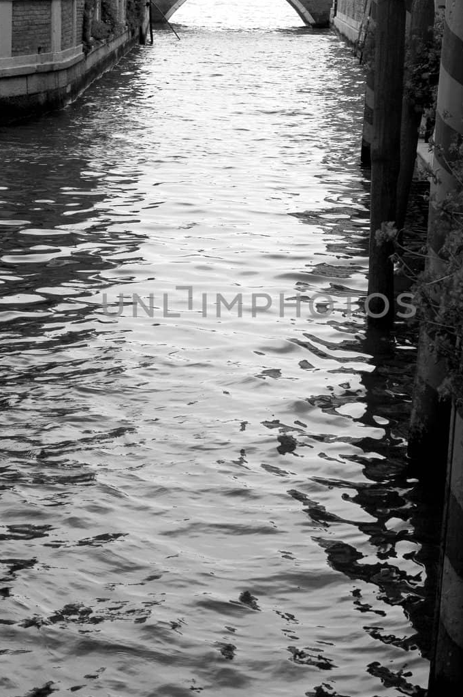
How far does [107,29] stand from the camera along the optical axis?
2354 cm

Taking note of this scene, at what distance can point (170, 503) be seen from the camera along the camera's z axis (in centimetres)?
458

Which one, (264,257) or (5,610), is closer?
(5,610)

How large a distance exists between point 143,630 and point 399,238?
454 centimetres

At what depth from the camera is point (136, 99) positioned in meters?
18.6

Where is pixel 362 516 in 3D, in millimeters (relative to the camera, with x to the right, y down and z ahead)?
(432, 552, 4545)

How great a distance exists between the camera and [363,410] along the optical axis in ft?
18.3

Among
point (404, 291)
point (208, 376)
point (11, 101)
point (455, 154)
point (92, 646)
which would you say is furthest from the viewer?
point (11, 101)

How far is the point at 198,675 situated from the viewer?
3.53 metres

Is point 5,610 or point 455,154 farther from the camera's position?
point 455,154

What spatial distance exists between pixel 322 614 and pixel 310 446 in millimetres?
1348

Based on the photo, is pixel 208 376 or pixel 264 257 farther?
pixel 264 257

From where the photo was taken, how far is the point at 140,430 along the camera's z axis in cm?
523

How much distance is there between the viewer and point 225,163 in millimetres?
12399

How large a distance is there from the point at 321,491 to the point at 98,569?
3.17 ft

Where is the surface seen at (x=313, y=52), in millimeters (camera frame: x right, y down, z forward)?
(1902, -6870, 31646)

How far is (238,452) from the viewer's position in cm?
507

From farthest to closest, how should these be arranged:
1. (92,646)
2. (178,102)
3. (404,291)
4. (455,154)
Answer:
(178,102), (404,291), (455,154), (92,646)

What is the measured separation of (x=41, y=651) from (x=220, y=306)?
371cm

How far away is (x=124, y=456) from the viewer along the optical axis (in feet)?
16.3

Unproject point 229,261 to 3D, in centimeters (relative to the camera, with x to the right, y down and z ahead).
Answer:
(-1, -52, 818)

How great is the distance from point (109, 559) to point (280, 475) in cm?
91

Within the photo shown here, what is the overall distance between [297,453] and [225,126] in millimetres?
10836
